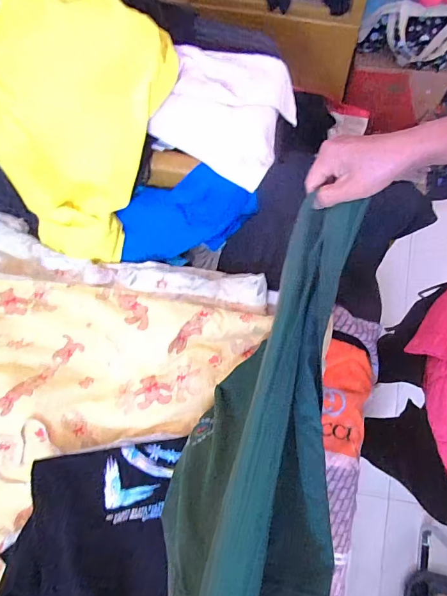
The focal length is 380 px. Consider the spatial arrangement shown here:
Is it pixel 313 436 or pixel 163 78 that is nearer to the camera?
pixel 313 436

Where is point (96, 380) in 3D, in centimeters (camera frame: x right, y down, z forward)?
(-23.2, 16.2, 75.2)

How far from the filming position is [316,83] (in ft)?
3.92

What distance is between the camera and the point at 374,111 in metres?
1.30

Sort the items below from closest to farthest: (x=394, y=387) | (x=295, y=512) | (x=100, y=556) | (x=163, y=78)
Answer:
(x=295, y=512)
(x=100, y=556)
(x=163, y=78)
(x=394, y=387)

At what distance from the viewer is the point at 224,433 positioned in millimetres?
624

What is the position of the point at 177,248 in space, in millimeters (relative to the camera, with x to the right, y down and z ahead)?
(-85, -96, 794)

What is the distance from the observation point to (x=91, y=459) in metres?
0.70

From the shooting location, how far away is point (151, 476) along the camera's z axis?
673mm

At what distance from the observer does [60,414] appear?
0.73 meters

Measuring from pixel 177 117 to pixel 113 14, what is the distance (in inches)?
6.36

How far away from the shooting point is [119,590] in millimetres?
578

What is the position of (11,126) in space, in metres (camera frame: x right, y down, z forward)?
(-0.343, -0.283, 0.711)

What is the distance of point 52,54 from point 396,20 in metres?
0.95

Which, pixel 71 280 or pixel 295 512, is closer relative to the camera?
pixel 295 512

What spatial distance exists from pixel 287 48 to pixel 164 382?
1000mm

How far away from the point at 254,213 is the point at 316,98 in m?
0.73

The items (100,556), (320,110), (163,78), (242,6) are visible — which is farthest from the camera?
(320,110)

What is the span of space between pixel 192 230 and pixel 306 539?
584 millimetres

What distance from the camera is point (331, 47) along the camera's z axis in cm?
110.3

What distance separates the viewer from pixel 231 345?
2.370 feet

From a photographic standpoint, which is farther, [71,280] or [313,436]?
[71,280]

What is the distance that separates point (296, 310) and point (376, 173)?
0.17 meters
